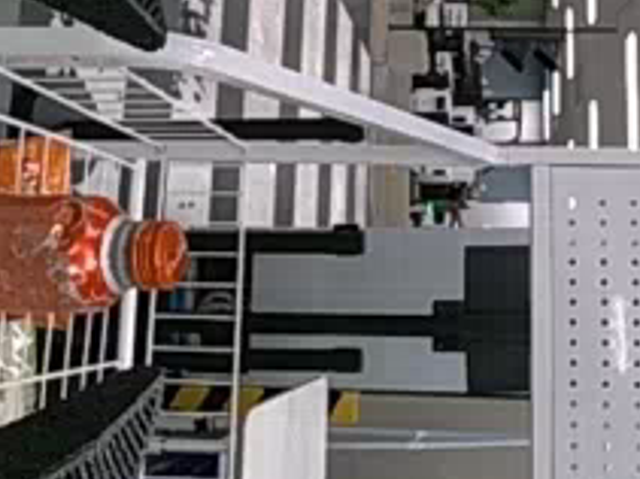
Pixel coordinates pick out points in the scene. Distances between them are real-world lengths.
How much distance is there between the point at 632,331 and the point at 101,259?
39.0 centimetres

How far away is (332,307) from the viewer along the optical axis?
2207mm

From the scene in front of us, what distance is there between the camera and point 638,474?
0.487 metres

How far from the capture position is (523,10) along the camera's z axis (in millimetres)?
7205

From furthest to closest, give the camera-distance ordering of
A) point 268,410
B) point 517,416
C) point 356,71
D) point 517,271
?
point 356,71 > point 517,416 > point 517,271 > point 268,410

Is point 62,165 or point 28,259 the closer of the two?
point 28,259

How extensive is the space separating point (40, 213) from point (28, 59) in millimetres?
80

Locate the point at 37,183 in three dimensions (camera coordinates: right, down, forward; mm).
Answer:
(-219, -45, 556)

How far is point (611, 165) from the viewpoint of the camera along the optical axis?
51.1cm

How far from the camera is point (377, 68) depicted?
6117 millimetres

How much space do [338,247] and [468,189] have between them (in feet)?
21.078

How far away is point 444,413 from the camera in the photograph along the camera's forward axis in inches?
83.54

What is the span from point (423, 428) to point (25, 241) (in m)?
1.938

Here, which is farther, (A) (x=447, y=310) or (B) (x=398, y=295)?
(B) (x=398, y=295)

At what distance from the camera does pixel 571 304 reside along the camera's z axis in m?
0.510

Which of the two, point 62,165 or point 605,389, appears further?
point 62,165

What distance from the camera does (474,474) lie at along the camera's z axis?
2054 millimetres

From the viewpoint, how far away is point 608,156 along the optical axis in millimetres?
512

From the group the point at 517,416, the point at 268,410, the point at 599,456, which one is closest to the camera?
the point at 599,456

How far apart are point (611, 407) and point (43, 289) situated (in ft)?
1.337

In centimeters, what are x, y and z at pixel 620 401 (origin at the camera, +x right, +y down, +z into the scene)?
(23.8, 12.9, 49.6)

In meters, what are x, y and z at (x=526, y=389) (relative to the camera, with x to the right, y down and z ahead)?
(0.468, 0.341, 1.450)

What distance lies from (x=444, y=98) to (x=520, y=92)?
1087mm
